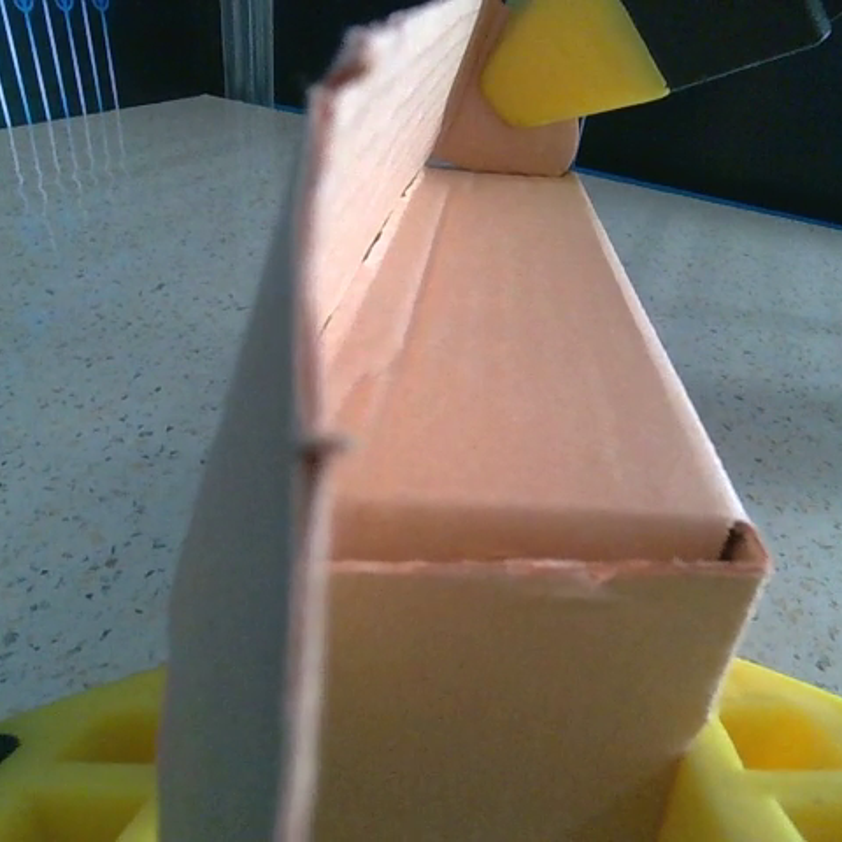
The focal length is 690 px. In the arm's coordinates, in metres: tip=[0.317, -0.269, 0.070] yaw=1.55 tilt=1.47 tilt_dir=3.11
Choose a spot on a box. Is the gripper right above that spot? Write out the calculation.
Box: pixel (527, 351)
Spot straight below the gripper: (447, 671)
Offset right in the image ≈ 0.004 m
Offset up in the image ≈ 0.007 m
Image right, in the arm's axes = (cos(yaw), sin(yaw)) = (cos(1.55), sin(1.55)) = (0.021, 1.000)
Image up, in the arm's axes = (-sin(yaw), cos(yaw)) = (-1.000, 0.021)
Move = offset right * image right + offset up * image up = 0.004 * (0.021, 1.000) + 0.007 * (-1.000, 0.021) = (-0.007, 0.004) m
Goal = tip + move = (0.317, -0.269) + (-0.007, 0.004) = (0.310, -0.265) m
Distance to move = sqrt((-0.007)^2 + 0.004^2) = 0.008 m
Lined up (within 0.02 m)? 0.008 < 0.02, so yes
